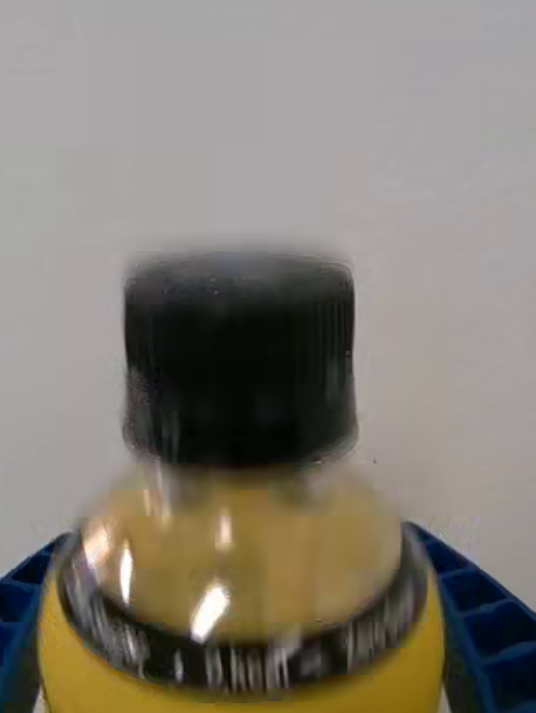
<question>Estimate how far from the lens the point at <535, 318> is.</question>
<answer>0.174 m.</answer>
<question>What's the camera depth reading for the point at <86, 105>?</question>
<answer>0.228 m.</answer>
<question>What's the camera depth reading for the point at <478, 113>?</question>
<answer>0.165 m.</answer>
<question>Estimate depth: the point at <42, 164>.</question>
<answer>0.246 m.</answer>
